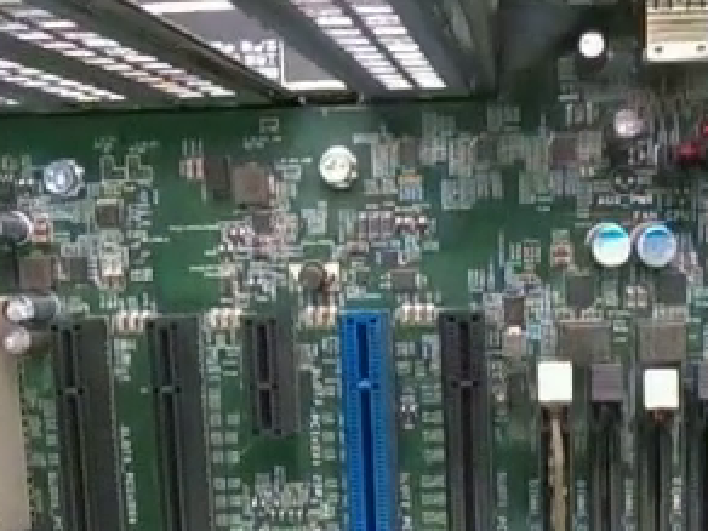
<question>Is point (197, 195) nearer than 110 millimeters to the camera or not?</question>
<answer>no</answer>
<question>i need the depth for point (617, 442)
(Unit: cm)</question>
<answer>~19.4 centimeters</answer>
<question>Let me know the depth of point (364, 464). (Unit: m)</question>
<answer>~0.199 meters</answer>
